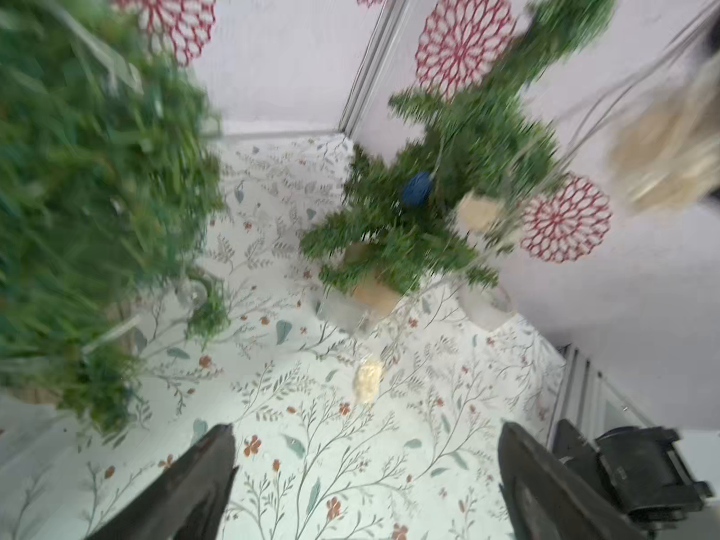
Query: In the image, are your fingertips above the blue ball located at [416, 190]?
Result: No.
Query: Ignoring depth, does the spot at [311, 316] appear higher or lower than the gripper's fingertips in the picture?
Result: The spot at [311, 316] is higher in the picture.
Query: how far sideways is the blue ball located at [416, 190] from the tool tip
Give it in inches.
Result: From here, 1.7 in to the right.
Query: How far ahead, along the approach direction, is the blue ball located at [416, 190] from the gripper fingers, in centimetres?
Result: Approx. 23.6 cm.
